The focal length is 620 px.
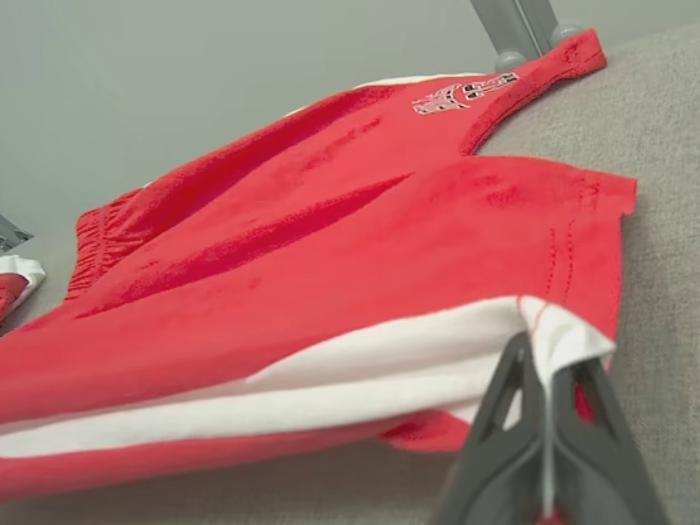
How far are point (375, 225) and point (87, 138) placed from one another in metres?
0.874

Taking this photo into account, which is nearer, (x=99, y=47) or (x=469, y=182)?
(x=469, y=182)

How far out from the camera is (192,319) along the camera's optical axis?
224 millimetres

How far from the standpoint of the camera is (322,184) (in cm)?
32.9

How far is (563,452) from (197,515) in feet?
0.591

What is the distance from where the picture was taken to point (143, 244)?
1.291 feet

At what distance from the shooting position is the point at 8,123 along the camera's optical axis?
1057 mm

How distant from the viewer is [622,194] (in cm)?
19.4

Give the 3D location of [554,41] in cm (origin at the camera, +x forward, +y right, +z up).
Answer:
(61.9, 20.5, 22.8)

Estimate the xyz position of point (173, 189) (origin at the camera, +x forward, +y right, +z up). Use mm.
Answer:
(397, -96, 40)

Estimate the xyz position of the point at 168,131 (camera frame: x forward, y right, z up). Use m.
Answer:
(0.941, -0.233, 0.173)

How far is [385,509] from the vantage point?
0.177 metres

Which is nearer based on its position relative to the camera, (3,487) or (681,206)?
(681,206)

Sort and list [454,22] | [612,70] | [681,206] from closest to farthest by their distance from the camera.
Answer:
[681,206] < [612,70] < [454,22]

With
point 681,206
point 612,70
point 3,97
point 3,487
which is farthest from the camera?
point 3,97

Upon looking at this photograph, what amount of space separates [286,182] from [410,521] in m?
0.220

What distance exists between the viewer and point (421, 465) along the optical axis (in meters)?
0.178

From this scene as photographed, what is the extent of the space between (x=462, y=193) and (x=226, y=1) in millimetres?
602

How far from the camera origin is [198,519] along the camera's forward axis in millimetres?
222

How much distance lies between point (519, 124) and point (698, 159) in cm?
10.2

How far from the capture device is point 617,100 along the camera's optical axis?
25.2cm

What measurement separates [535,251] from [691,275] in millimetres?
47
